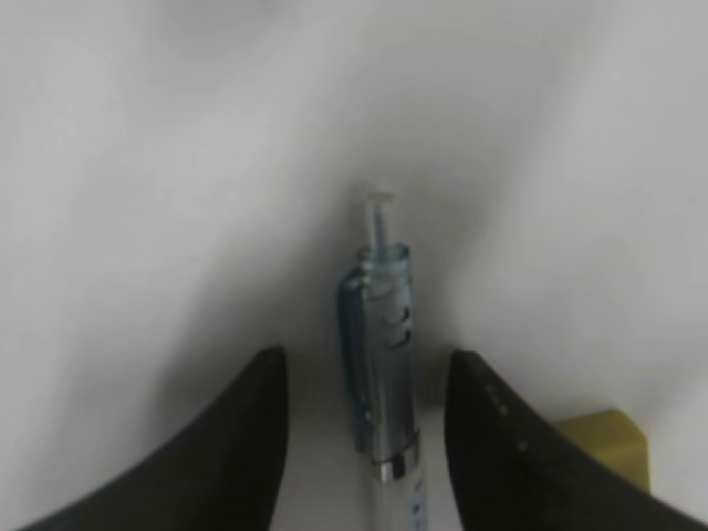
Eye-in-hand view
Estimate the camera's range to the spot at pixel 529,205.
Roughly 10.9 centimetres.
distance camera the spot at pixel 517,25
Somewhere near 9.8 centimetres.
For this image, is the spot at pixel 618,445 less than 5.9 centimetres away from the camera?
no
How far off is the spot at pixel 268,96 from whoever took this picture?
Estimated at 9.8 centimetres.
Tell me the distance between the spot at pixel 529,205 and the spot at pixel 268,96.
About 5.5 centimetres.
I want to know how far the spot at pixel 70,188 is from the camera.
10.1 centimetres.
